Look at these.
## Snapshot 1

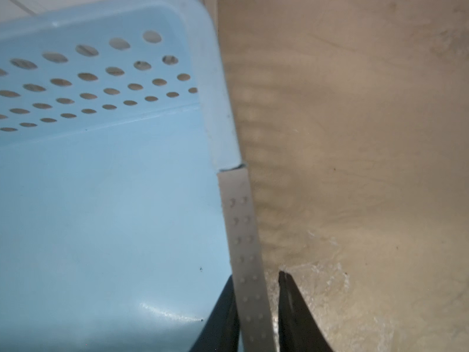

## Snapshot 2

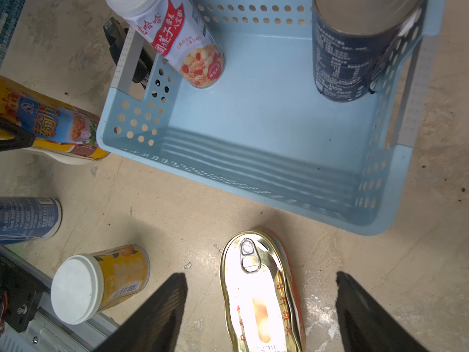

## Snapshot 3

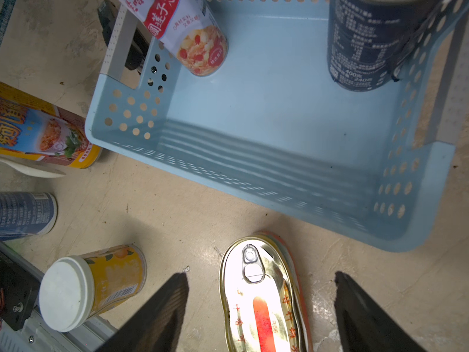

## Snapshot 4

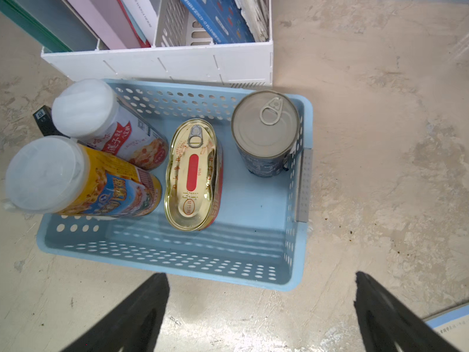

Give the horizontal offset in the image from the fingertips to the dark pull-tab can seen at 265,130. The TCP must translate sideways to align with the dark pull-tab can seen at 265,130, by 4 mm right.
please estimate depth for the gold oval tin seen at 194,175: From the lens, the gold oval tin seen at 194,175 is about 275 mm away.
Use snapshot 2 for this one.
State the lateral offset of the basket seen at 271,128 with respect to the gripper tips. The TCP must translate sideways to align with the basket seen at 271,128, by 13 mm right.
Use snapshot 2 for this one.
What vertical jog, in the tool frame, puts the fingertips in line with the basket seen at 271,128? For the arm to point straight at the basket seen at 271,128, its up/down shift in the gripper's own frame is 23 mm up.
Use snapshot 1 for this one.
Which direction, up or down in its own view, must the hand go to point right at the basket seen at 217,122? To be aimed dead at the basket seen at 217,122, I should move in my camera view up.
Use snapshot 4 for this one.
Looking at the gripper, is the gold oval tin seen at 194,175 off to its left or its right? Relative to my fingers, the gold oval tin seen at 194,175 is on my left.
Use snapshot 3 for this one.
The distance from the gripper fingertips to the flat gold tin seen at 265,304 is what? The straight-line distance between the gripper tips and the flat gold tin seen at 265,304 is 95 mm.
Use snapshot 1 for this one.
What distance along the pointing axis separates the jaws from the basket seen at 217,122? Moving straight along its axis, the tool tip reaches the level of the basket seen at 217,122 after 10 mm.
